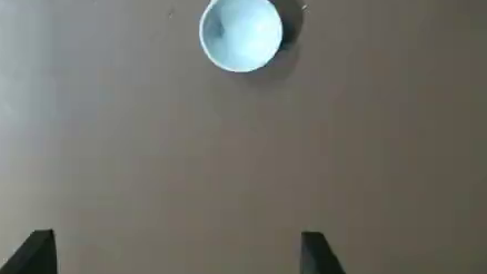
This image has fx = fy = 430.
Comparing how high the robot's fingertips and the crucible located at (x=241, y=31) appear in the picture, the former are lower.
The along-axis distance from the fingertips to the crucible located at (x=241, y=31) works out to 22 cm.
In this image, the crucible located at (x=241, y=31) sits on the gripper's right.
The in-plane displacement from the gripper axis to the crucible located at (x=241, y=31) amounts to 4 cm to the right and 8 cm up.
